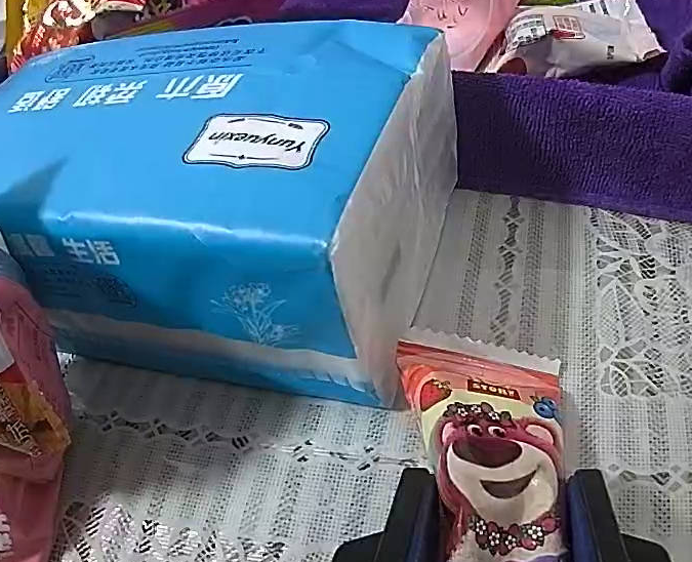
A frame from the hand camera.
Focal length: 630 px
Operator: Is it pixel (434, 191) or pixel (114, 300) that's closer to the camera?
Robot: In the depth comparison of pixel (434, 191) and pixel (114, 300), the closer one is pixel (114, 300).
Operator: How far does the camera sit from pixel (254, 423) (cm)?
Robot: From the viewpoint of this photo, pixel (254, 423) is 14.6 centimetres away.
Operator: Is the distance from the camera to pixel (128, 16) smaller than the distance from the camera to pixel (403, 146)?
Robot: No
Operator: Could you estimate how far pixel (530, 353) is from the camera (cm)?
Robot: From the lens, pixel (530, 353) is about 14.5 centimetres away.
Operator: how far away is pixel (371, 98) from the camera in this shot
In cm, please.
Robot: Measured from the camera, pixel (371, 98) is 12.8 centimetres away.
